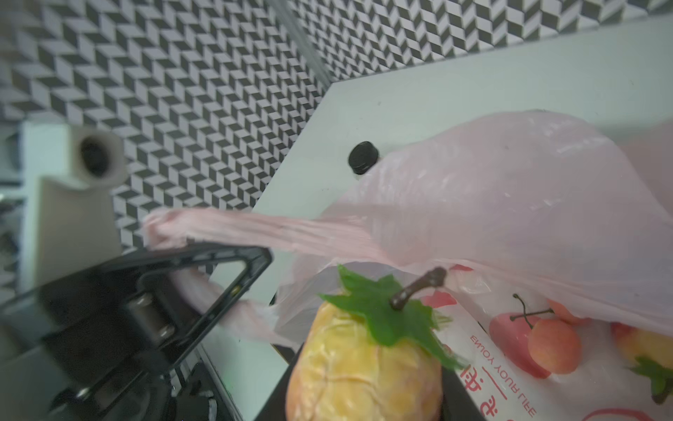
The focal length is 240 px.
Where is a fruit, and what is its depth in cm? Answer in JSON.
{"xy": [555, 345], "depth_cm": 19.2}
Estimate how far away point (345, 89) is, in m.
0.62
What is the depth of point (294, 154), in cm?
59.3
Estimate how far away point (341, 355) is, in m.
0.06
